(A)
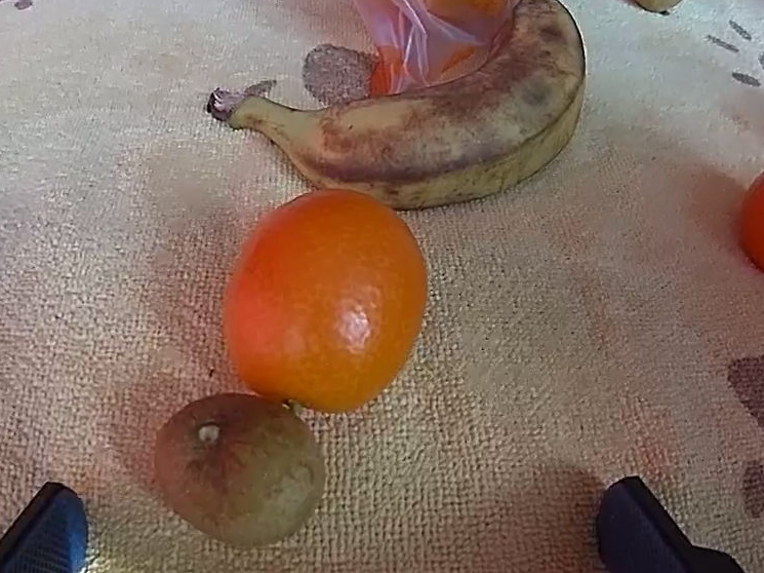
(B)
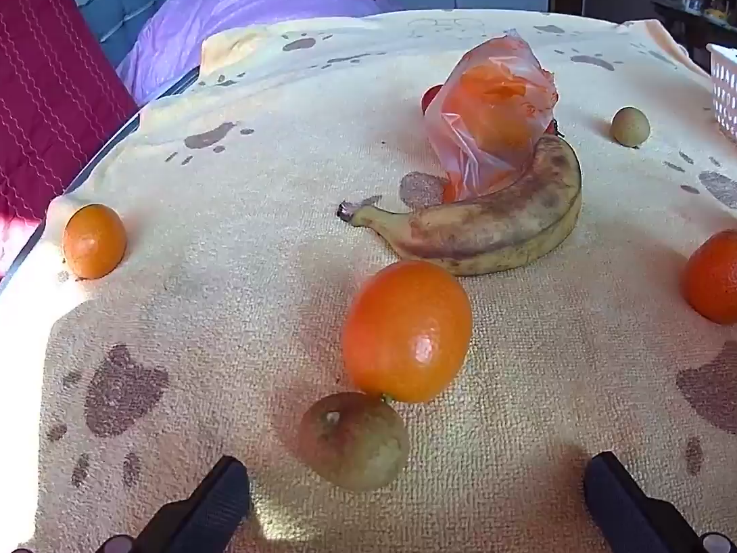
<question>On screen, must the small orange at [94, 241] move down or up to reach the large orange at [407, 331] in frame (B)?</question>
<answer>Down.</answer>
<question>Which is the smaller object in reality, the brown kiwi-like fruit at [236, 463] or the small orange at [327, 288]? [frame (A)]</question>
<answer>The brown kiwi-like fruit.</answer>
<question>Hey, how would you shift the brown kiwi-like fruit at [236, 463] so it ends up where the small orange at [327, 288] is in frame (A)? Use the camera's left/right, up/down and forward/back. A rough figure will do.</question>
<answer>1 in to the right, 1 in up, 0 in forward.</answer>
